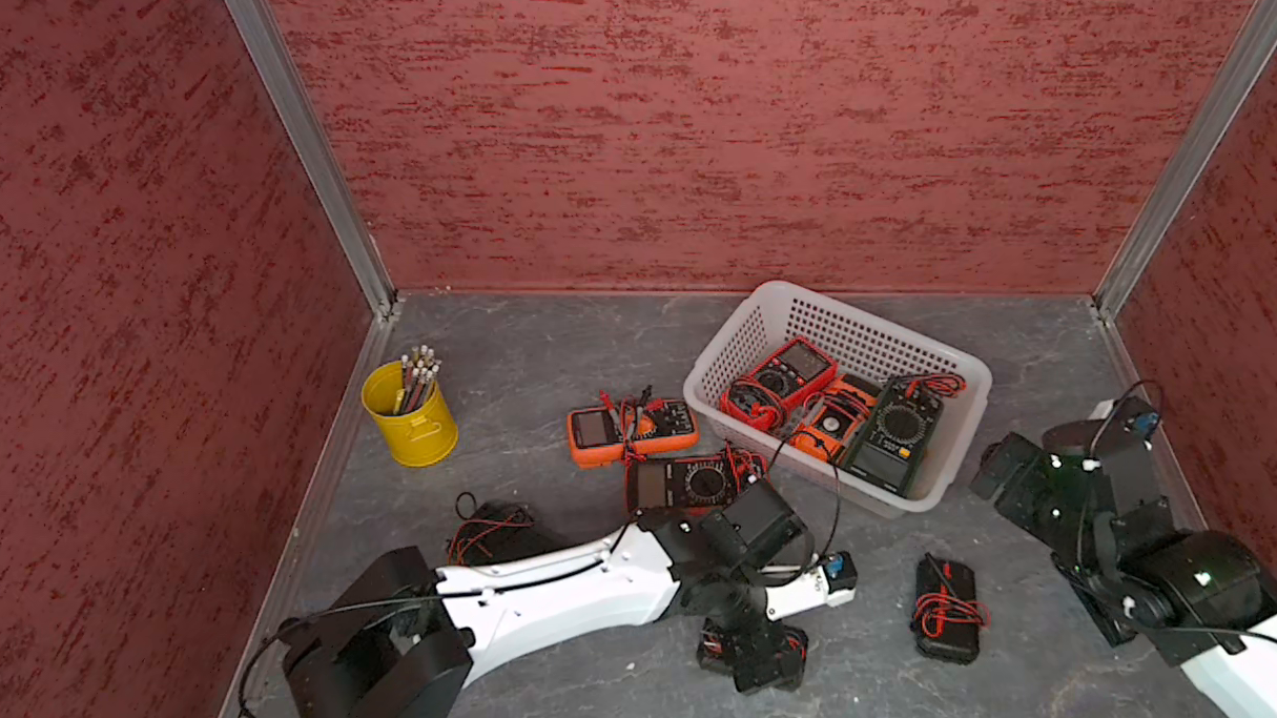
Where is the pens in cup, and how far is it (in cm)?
(420, 365), 91.2 cm
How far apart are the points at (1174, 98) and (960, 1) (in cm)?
34.3
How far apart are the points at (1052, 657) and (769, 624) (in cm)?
37.8
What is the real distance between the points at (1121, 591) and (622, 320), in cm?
84.0
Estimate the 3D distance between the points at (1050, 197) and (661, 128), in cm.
58.0
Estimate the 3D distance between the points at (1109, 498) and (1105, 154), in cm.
71.7
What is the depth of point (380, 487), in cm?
102.0
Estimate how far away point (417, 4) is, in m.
0.903
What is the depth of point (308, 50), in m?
0.954
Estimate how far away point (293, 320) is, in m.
1.021
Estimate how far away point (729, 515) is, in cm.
66.7
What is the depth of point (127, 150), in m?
0.730
